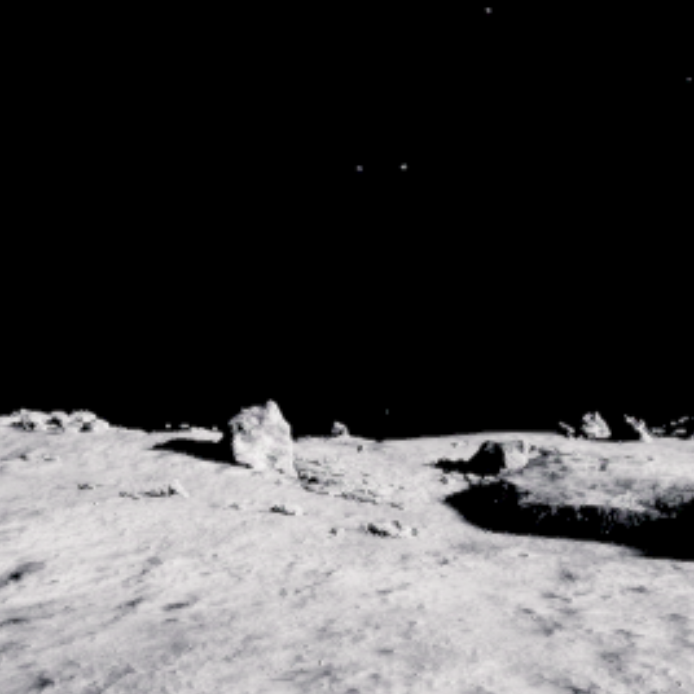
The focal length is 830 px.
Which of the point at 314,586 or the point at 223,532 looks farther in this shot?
the point at 223,532

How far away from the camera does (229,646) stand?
10.7 meters

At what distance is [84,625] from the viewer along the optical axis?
40.5 feet

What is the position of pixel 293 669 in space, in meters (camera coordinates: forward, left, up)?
(9.43, 0.63, -3.90)

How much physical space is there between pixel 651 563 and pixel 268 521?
11.9m

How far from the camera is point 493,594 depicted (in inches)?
616

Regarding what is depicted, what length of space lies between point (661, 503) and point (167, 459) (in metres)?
20.8

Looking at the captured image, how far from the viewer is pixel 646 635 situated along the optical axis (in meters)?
11.3

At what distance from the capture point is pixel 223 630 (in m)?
11.8

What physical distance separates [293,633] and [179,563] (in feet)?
27.6

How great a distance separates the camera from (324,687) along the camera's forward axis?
861cm

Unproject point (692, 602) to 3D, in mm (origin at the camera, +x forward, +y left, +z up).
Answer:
(15170, -6562, -4951)

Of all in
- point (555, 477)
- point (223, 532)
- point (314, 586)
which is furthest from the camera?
point (555, 477)

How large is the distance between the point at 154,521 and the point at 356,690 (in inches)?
693

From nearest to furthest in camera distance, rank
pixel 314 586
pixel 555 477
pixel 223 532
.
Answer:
pixel 314 586, pixel 223 532, pixel 555 477

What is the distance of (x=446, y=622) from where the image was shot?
1222cm

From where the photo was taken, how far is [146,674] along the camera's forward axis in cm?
927

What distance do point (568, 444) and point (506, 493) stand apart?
120 ft

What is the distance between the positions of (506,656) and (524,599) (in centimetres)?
542

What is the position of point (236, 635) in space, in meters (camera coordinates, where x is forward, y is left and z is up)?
(11.41, 1.57, -4.22)

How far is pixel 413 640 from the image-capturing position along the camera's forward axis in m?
10.9

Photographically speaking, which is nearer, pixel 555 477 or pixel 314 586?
pixel 314 586
